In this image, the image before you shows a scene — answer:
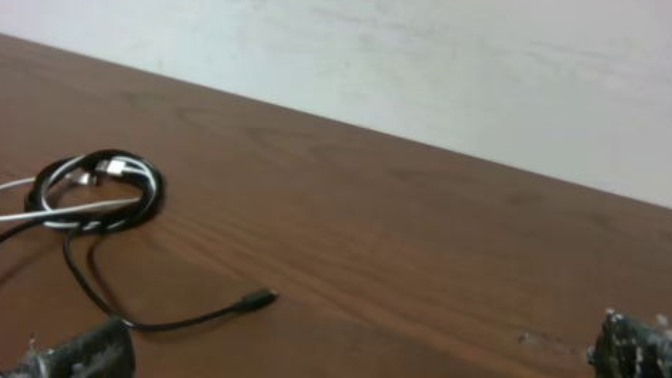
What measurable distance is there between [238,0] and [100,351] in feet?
2.085

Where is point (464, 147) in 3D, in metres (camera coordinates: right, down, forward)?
(0.172, -0.056, 0.612)

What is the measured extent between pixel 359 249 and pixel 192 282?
0.143 m

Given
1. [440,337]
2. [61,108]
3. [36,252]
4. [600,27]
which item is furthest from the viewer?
[61,108]

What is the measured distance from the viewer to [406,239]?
0.431m

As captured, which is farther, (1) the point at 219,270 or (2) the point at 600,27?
(2) the point at 600,27

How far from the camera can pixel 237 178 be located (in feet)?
1.620

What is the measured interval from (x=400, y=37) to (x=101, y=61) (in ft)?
1.641

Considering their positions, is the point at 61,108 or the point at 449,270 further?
the point at 61,108

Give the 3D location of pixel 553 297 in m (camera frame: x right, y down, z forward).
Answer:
(0.184, 0.092, 0.381)

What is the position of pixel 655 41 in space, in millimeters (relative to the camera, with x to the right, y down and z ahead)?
(344, -159, 483)

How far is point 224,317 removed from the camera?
1.069 ft

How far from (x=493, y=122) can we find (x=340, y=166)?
20.7 cm

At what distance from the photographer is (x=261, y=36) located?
0.654 meters

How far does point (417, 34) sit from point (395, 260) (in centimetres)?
31.0

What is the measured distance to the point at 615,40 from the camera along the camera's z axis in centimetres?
49.6

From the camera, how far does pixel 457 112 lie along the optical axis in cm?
59.6

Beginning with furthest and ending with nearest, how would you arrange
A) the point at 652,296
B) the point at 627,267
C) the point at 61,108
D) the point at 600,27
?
the point at 61,108 > the point at 600,27 > the point at 627,267 > the point at 652,296

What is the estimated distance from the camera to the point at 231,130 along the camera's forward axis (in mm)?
599

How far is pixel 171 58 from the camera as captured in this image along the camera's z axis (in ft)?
2.390

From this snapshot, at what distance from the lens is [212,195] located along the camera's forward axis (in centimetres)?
46.1

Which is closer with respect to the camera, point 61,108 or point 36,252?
point 36,252

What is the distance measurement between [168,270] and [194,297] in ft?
0.122
